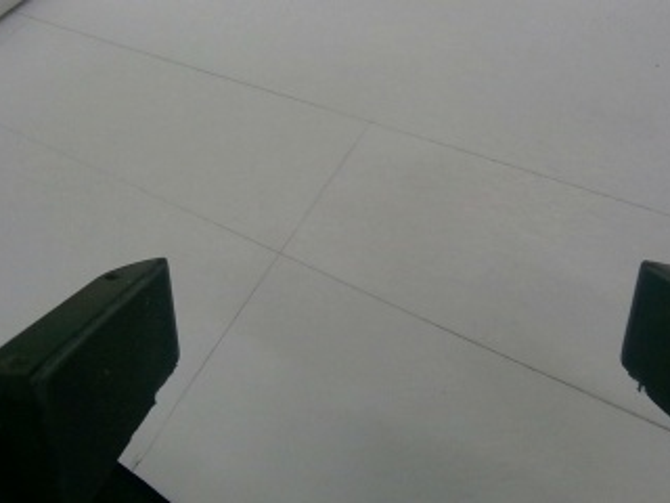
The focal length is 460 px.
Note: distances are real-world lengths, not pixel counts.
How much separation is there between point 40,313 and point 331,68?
21.0cm

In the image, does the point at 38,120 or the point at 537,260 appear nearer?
the point at 537,260

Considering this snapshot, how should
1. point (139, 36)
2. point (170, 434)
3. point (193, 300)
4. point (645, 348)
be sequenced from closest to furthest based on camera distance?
1. point (645, 348)
2. point (170, 434)
3. point (193, 300)
4. point (139, 36)

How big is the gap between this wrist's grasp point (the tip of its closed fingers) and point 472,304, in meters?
0.095

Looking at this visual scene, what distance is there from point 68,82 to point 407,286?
0.277 m

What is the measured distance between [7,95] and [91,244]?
161mm

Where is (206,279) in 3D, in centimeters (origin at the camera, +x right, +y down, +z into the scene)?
(-6.2, 1.4, 22.3)

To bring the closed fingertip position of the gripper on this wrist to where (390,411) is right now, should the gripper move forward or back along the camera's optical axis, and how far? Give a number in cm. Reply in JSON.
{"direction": "forward", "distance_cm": 6.7}

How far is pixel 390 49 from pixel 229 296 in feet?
0.597

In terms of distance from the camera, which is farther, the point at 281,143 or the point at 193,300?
the point at 281,143

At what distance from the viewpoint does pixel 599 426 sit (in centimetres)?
16.3

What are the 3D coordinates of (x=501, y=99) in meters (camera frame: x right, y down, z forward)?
(0.092, -0.084, 0.247)

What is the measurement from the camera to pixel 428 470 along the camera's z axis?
6.55 inches

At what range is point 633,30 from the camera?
0.257 m

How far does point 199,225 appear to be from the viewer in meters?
0.240

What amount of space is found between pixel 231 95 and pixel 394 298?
170mm

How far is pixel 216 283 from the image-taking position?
0.725 feet

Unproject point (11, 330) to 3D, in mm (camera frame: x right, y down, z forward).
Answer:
(-157, 38, 227)

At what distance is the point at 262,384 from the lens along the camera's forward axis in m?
0.194

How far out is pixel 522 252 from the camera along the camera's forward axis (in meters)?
0.201

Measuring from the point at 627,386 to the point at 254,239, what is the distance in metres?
0.173

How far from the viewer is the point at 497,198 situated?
21.7cm

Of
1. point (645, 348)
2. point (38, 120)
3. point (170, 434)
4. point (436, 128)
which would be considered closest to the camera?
point (645, 348)

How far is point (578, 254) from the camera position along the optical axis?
19.6 cm

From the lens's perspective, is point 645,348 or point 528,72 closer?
point 645,348

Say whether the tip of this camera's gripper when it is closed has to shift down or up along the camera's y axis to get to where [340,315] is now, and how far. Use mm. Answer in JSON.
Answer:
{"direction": "down", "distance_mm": 22}

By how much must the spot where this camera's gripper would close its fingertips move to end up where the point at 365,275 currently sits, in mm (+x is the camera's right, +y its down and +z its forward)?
(0, 5, 98)
